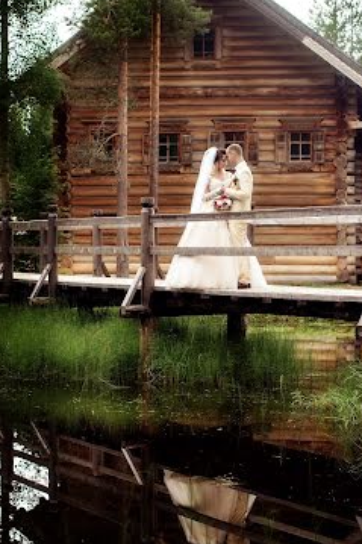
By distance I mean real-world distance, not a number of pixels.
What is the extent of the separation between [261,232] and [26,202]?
6.38 metres

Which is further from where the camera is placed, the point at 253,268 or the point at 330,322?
the point at 330,322

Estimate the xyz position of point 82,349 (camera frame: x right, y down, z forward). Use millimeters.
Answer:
(-1197, 941, 13115)

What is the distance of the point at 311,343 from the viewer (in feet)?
55.3

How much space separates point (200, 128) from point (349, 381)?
1578cm

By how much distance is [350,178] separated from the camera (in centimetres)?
2548

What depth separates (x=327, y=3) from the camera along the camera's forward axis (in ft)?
215

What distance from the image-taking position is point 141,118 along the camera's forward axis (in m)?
26.0

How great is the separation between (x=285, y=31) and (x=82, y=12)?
4.85 m

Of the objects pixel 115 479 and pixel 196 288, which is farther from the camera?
pixel 196 288

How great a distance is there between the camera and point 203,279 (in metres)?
12.5

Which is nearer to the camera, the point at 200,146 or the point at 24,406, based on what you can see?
the point at 24,406

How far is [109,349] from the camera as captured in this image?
13226 millimetres

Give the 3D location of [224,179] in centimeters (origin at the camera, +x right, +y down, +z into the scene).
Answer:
(53, -111, 1295)

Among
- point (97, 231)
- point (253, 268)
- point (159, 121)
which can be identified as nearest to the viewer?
point (253, 268)

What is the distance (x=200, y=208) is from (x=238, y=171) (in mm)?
672

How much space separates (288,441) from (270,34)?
17.9 meters

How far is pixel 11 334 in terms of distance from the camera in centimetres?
1408

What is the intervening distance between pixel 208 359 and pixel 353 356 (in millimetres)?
2978

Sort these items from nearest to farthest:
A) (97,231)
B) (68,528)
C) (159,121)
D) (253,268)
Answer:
(68,528) < (253,268) < (97,231) < (159,121)

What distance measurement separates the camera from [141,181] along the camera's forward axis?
2602 centimetres

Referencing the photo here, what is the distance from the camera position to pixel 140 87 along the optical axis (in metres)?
25.8

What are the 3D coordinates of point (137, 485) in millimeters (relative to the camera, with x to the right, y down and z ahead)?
(-307, 1491, 7486)
